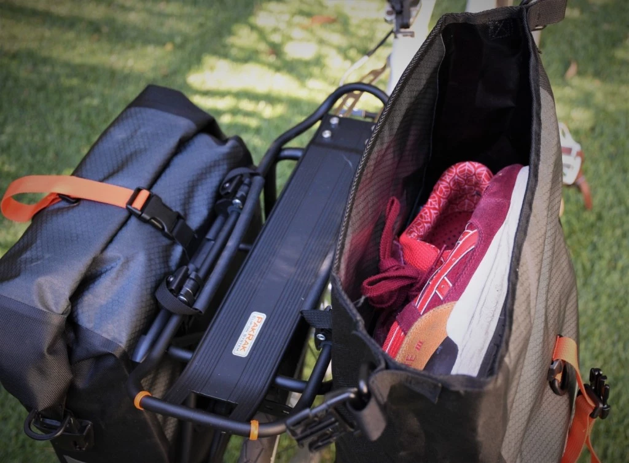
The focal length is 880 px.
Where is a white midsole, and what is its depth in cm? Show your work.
Pixel: (486, 291)
Endpoints: (459, 372), (527, 166)
Span in pixels = sqrt((527 - 459)**2 + (372 - 166)**2) = 217 px
Physical span ~ 17.9 cm
Distance from the camera = focal length * physical span / span in pixels = 880 * 17.9 / 217 = 72.6 cm
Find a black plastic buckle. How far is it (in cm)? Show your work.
Pixel: (321, 422)
Endpoints: (295, 439), (355, 396)
Span in pixels = sqrt((355 - 295)**2 + (439 - 396)**2) = 74 px
Physical span ~ 5.4 cm
Distance from the camera = focal length * physical span / span in pixels = 880 * 5.4 / 74 = 64.2 cm
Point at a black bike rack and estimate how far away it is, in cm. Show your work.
Pixel: (207, 284)
Endpoints: (220, 430), (338, 88)
Span in pixels = sqrt((338 - 220)**2 + (430 - 88)**2) = 362 px
Physical span ~ 33.2 cm
Distance from the camera = focal length * physical span / span in pixels = 880 * 33.2 / 362 = 80.7 cm
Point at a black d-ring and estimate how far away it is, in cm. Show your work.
Pixel: (48, 435)
Endpoints: (24, 427), (67, 426)
Span in pixels = sqrt((67 - 24)**2 + (427 - 426)**2) = 43 px
Physical span ~ 3.7 cm
Distance from the camera = focal length * physical span / span in pixels = 880 * 3.7 / 43 = 75.7 cm
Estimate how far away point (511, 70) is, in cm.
84.1
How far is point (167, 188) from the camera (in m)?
0.87
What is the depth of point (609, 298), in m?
1.20
